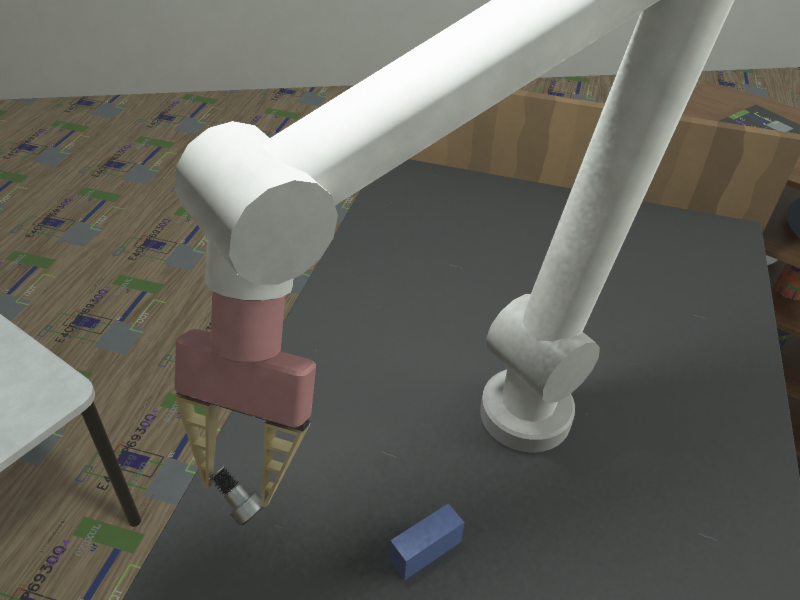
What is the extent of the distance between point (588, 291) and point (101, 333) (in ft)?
5.526

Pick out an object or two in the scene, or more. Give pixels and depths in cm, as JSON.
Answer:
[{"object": "block", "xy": [426, 541], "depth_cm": 77.8}]

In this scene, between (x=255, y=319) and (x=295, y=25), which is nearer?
(x=255, y=319)

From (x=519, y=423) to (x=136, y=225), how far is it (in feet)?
6.289

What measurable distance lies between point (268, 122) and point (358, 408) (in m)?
2.278

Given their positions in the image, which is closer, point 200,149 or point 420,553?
point 200,149

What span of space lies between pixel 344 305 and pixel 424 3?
92.59 inches

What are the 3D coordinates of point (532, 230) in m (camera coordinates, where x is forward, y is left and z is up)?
(1.270, -0.236, 0.124)

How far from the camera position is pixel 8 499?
167.4 centimetres

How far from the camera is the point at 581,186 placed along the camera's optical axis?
73.5 cm

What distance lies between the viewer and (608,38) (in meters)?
3.316

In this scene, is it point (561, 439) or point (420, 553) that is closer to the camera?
point (420, 553)

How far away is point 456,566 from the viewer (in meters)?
0.804

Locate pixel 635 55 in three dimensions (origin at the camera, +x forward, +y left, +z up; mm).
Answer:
(655, -216, 224)

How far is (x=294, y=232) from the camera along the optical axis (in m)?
0.546

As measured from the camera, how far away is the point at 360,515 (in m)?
0.847

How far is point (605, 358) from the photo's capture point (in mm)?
1047

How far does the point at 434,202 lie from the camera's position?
132.3 centimetres
